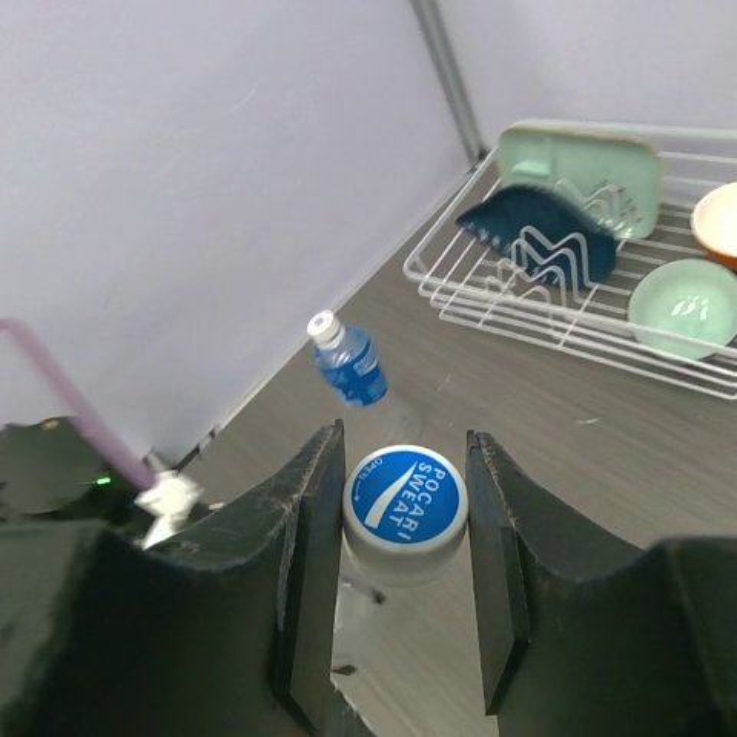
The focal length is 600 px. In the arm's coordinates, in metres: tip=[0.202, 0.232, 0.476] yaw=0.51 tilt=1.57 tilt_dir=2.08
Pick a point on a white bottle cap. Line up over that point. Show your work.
White bottle cap: pixel (406, 498)
Where the gripper would land: (621, 731)
Gap right in the picture ≈ 0.004 m
Gap up in the picture ≈ -0.020 m, after correcting for the viewing angle (in raw pixels, the point is above the landing spot)
Picture right, in the arm's axes = (cos(yaw), sin(yaw)) = (cos(0.51), sin(0.51)) = (0.873, 0.488)
Picture up, in the arm's axes = (-sin(yaw), cos(yaw)) = (-0.488, 0.873)
Move = gap right × picture right + gap up × picture up = 0.004 × (0.873, 0.488) + (-0.020) × (-0.488, 0.873) = (0.013, -0.016) m
New position = tip + move = (0.202, 0.232) + (0.013, -0.016) = (0.215, 0.216) m
Length of the move = √(0.013² + (-0.016)²) = 0.021 m
Lined up to begin with (within 0.02 m)? 0.021 ≥ 0.02, so no
